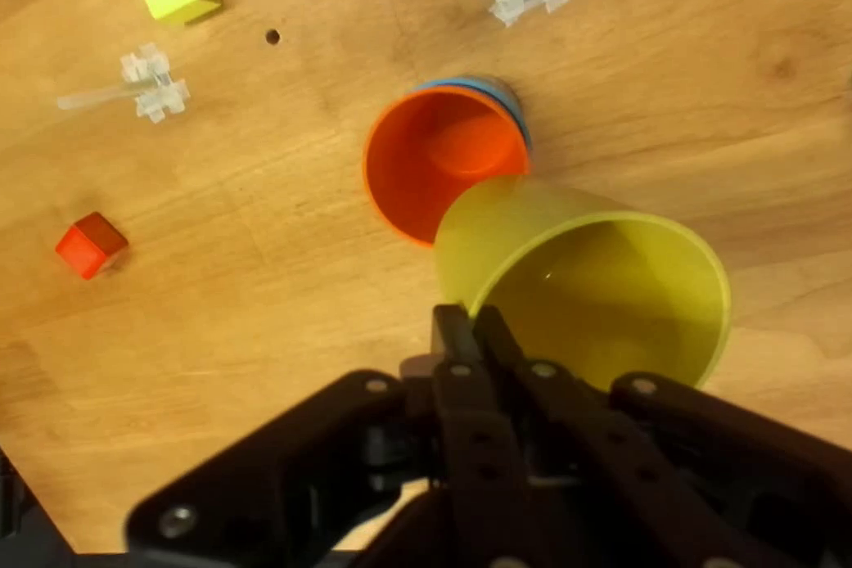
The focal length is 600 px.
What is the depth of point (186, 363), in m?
0.540
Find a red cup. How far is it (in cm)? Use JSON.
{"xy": [445, 139], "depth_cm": 35.9}
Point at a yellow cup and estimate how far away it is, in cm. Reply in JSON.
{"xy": [601, 280], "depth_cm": 21.6}
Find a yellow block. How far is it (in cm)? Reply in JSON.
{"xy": [183, 6], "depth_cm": 36.3}
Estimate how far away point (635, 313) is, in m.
0.204
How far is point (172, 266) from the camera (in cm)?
49.3
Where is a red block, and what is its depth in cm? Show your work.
Location: (92, 243)
Opposite edges: (71, 266), (110, 225)
Apparent size = sqrt((110 - 71)^2 + (266 - 225)^2) = 57 px
Physical size ≈ 4.5 cm
Depth = focal length * physical size / apparent size = 600 * 4.5 / 57 = 47.4 cm
